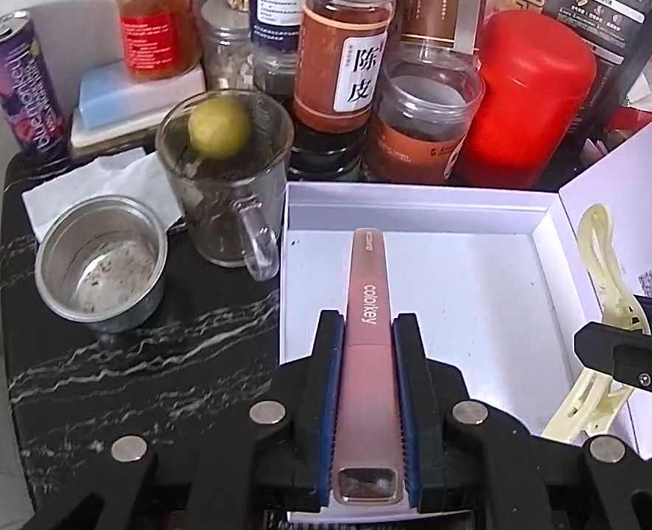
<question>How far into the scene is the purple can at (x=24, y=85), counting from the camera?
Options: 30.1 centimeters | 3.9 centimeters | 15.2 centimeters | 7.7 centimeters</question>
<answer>30.1 centimeters</answer>
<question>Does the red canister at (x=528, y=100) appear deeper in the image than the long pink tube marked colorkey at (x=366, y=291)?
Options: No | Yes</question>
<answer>Yes</answer>
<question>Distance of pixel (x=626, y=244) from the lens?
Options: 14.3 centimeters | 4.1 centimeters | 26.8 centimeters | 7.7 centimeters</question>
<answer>26.8 centimeters</answer>
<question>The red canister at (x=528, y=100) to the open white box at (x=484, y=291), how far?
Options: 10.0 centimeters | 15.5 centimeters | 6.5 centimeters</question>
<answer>15.5 centimeters</answer>
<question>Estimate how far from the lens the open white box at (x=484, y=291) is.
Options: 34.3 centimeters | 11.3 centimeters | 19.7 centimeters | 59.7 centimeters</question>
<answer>34.3 centimeters</answer>
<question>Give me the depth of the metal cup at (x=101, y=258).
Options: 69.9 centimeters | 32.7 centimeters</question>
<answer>32.7 centimeters</answer>
